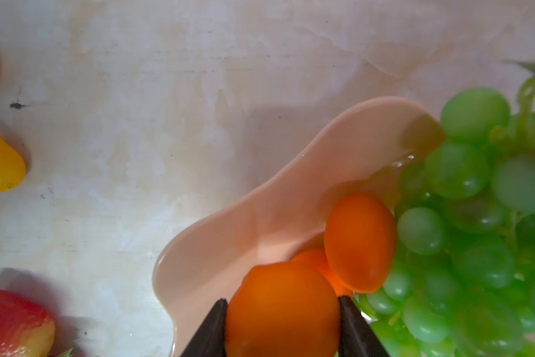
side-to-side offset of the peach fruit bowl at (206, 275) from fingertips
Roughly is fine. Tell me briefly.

About 4 centimetres left.

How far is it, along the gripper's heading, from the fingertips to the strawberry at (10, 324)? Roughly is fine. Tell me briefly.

The strawberry at (10, 324) is 4 centimetres ahead.

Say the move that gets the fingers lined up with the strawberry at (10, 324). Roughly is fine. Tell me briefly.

Go 18 centimetres left and 6 centimetres down.

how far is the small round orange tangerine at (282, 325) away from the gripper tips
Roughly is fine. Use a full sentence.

The fingertips are 2 centimetres from the small round orange tangerine at (282, 325).

